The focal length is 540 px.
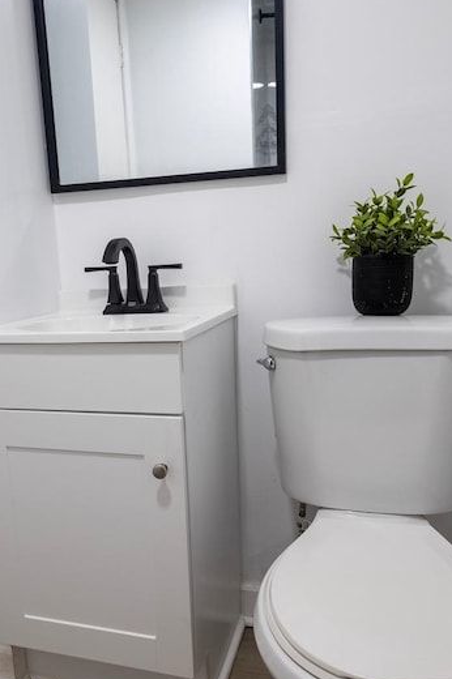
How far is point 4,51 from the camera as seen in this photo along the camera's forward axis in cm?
120

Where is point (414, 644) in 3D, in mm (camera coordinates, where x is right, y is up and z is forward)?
(234, -383, 678)

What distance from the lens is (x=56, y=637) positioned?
3.52 feet

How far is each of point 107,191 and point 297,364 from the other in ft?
2.21

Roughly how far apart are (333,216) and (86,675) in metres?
1.18

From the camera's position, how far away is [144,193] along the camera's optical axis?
134 cm

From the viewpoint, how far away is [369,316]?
116 centimetres

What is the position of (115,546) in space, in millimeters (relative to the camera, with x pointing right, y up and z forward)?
(-214, -400, 1008)

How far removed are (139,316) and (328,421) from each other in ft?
1.61

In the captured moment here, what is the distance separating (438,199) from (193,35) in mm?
672

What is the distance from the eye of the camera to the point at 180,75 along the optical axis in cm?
130

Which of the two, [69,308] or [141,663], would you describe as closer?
[141,663]

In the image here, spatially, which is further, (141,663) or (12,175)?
(12,175)

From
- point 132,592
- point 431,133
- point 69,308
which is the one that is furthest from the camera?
point 69,308

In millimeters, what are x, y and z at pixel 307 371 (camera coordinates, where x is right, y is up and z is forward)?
(157, -65, 1072)

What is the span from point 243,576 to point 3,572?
0.63 m

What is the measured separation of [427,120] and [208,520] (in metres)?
0.96

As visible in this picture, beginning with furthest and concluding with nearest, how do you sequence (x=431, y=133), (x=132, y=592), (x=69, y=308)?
(x=69, y=308)
(x=431, y=133)
(x=132, y=592)

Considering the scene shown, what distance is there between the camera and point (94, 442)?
982mm

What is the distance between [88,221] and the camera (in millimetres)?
1381

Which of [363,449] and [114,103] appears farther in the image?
[114,103]

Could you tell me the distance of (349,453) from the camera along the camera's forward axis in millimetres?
1069

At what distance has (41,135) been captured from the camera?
1.35m
